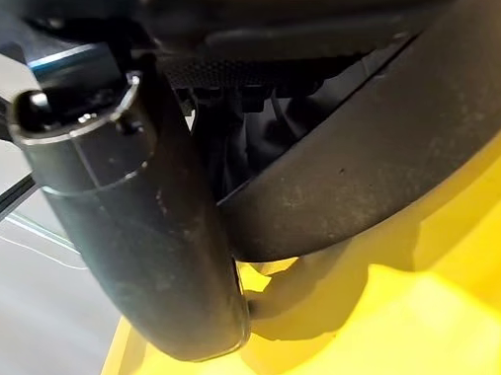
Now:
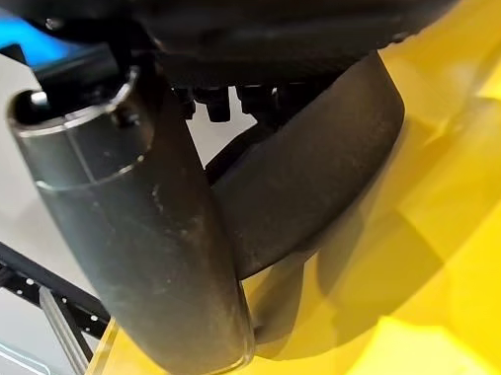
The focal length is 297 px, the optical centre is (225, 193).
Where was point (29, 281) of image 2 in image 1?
hidden
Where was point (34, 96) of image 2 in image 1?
on the gripper
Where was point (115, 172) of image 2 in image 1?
on the gripper
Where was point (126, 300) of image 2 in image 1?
on the gripper
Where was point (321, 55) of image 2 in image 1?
on the gripper
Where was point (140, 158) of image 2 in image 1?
on the gripper
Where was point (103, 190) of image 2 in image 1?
on the gripper
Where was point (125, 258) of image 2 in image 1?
on the gripper
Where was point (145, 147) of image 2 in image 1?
on the gripper
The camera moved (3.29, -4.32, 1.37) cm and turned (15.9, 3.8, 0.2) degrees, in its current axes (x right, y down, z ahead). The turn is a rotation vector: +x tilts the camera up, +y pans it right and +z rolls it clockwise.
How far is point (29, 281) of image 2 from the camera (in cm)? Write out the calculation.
Same point in image 1: hidden, so can't triangulate
Depth: about 56.5 cm
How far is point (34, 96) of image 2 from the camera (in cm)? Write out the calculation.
Same point in image 1: it moves with the camera, so can't triangulate
Depth: about 5.5 cm
